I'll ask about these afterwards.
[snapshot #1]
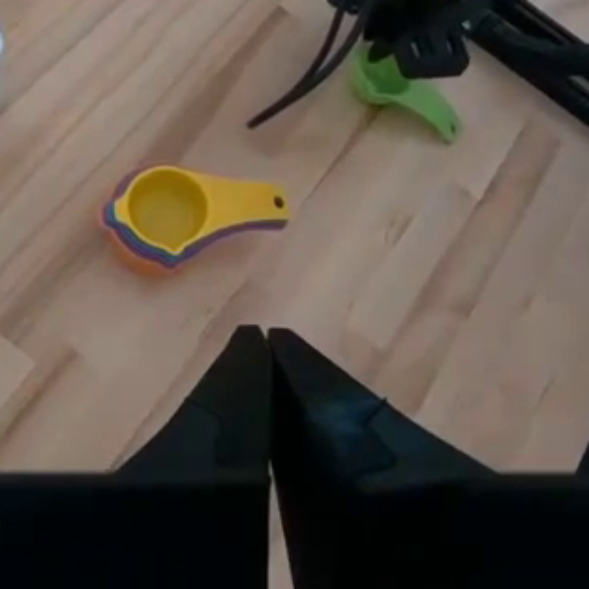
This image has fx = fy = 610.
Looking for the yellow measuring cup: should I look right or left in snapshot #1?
left

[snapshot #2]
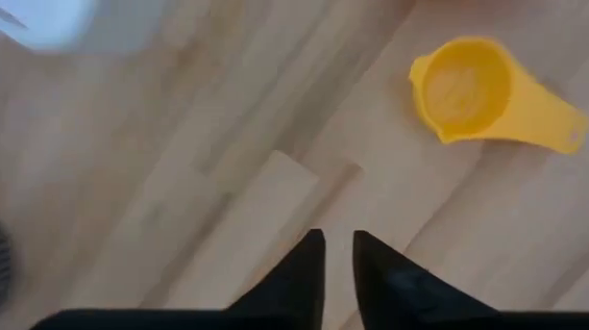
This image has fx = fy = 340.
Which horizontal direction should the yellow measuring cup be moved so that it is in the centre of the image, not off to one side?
left

